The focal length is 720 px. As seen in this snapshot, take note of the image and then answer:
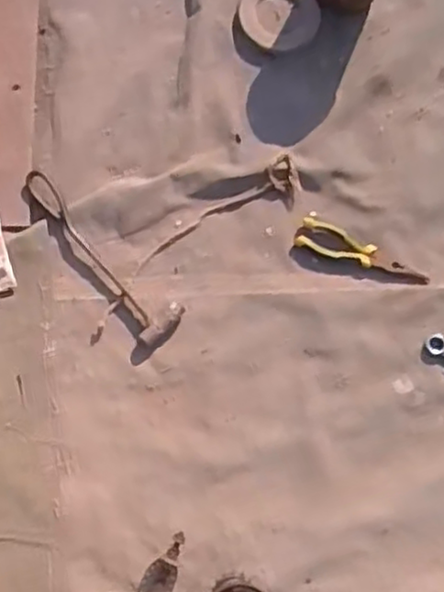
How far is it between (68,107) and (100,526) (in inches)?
23.18

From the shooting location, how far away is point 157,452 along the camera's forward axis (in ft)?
3.136

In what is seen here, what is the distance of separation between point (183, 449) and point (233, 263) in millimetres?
264

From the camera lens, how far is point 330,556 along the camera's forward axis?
0.941m

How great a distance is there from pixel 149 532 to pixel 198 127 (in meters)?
0.565

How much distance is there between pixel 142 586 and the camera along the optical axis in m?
0.909

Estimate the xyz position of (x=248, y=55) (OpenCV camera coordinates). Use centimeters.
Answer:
(3.7, -35.5, 107.0)

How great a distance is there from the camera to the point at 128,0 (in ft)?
3.488

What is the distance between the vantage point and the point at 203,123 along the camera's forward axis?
1045 mm

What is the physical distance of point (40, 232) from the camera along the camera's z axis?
0.996 meters

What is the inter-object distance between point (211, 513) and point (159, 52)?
2.155 feet

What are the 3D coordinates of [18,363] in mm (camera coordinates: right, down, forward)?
(-277, 92, 961)

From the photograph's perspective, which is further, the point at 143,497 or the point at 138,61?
the point at 138,61

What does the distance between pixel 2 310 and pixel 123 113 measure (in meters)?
0.335

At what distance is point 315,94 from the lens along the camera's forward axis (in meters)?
1.069

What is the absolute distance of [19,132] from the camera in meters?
1.024

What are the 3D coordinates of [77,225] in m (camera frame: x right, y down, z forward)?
(-0.205, -0.100, 1.005)

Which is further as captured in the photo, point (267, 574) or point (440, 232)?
point (440, 232)

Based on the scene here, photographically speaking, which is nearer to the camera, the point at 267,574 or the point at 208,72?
the point at 267,574

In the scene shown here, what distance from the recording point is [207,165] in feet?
3.411

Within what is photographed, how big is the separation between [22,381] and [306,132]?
1.763 ft
